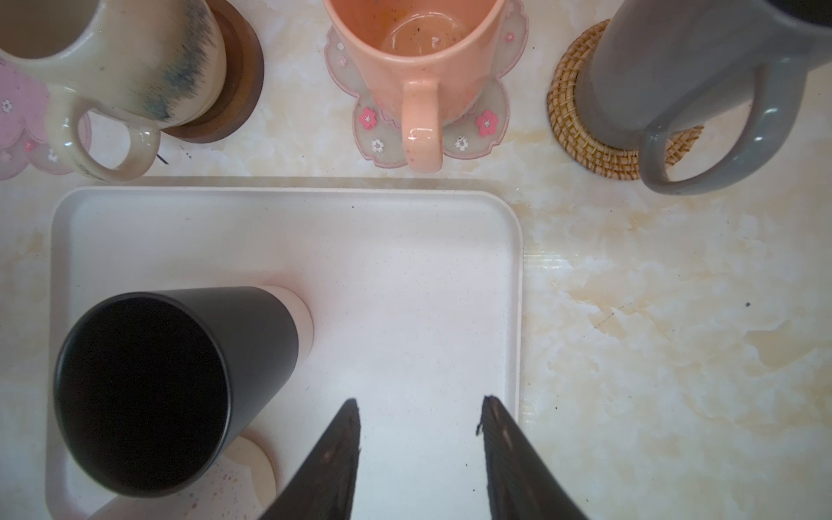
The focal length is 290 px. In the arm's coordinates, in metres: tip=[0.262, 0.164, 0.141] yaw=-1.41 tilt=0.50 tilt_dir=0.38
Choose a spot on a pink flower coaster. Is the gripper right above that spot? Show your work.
Pink flower coaster: pixel (475, 132)
Where the gripper would land: (435, 324)
Offset right in the image ≈ 0.030 m
Offset up in the image ≈ 0.134 m
Image right, in the arm's axes = (cos(yaw), sin(yaw)) = (cos(-1.41), sin(-1.41)) = (0.160, -0.987)
Image up, in the arm's axes = (-sin(yaw), cos(yaw)) = (0.987, 0.160)
Move = offset right * image right + offset up * image up = 0.030 * (0.160, -0.987) + 0.134 * (0.987, 0.160) = (0.137, -0.008) m
Goal = tip + move = (0.262, 0.164) + (0.137, -0.008) = (0.399, 0.156) m
Distance to move = sqrt(0.137^2 + (-0.008)^2) = 0.137 m
Lined up (within 0.02 m)? 0.137 >= 0.02, so no
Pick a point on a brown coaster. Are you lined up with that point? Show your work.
Brown coaster: pixel (613, 163)
Where the gripper would land: (435, 324)
Offset right in the image ≈ 0.126 m
Offset up in the image ≈ 0.109 m
Image right, in the arm's axes = (cos(yaw), sin(yaw)) = (cos(-1.41), sin(-1.41)) = (0.160, -0.987)
Image up, in the arm's axes = (-sin(yaw), cos(yaw)) = (0.987, 0.160)
Move = offset right * image right + offset up * image up = 0.126 * (0.160, -0.987) + 0.109 * (0.987, 0.160) = (0.128, -0.107) m
Goal = tip + move = (0.262, 0.164) + (0.128, -0.107) = (0.390, 0.057) m
Distance to move = sqrt(0.128^2 + (-0.107)^2) = 0.167 m
Lined up (within 0.02 m)? 0.167 >= 0.02, so no
